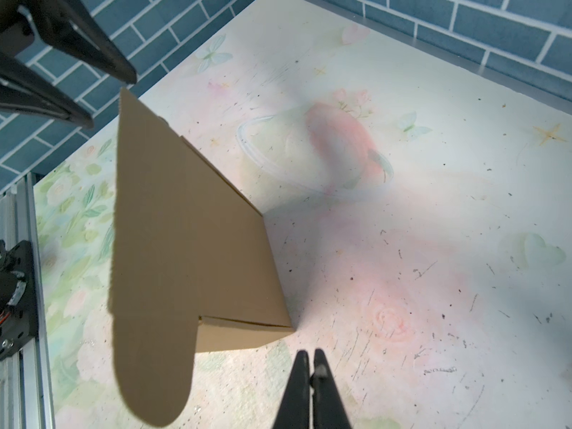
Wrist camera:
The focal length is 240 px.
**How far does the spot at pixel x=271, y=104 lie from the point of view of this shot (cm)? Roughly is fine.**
44 cm

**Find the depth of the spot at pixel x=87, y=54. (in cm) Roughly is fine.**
19 cm

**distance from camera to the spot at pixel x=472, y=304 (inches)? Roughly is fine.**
9 in

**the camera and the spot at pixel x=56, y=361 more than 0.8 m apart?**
no

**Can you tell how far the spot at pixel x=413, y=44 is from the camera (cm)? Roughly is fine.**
40 cm

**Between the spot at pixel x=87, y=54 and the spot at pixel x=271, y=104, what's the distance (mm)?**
287 mm

